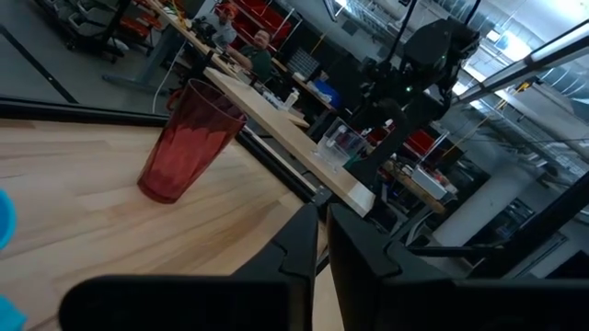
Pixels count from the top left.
the red tumbler near column 207, row 119 lateral side: left
depth reading for the red tumbler near column 207, row 119 (centimeters): 36
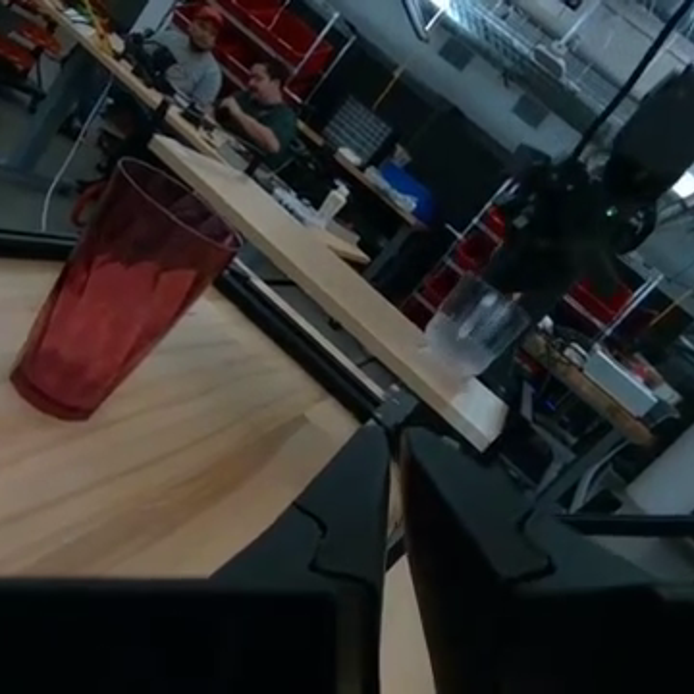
the red tumbler near column 157, row 247 lateral side: left
depth reading for the red tumbler near column 157, row 247 (centimeters): 36
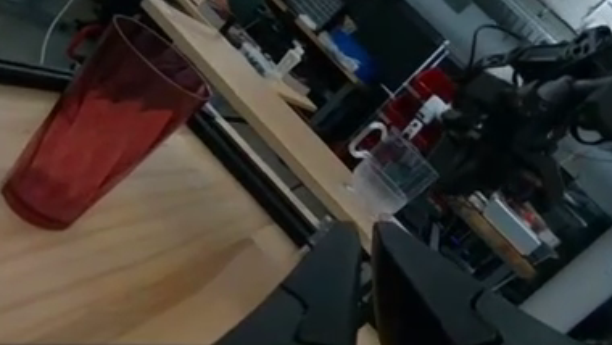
the red tumbler near column 134, row 92 lateral side: left
depth reading for the red tumbler near column 134, row 92 (centimeters): 36
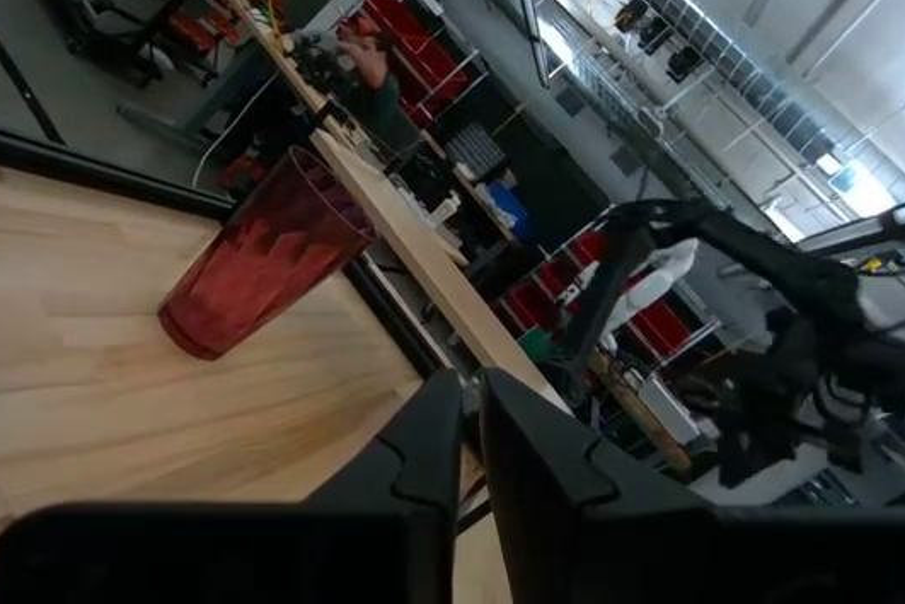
the red tumbler near column 299, row 231 lateral side: left
depth reading for the red tumbler near column 299, row 231 (centimeters): 38
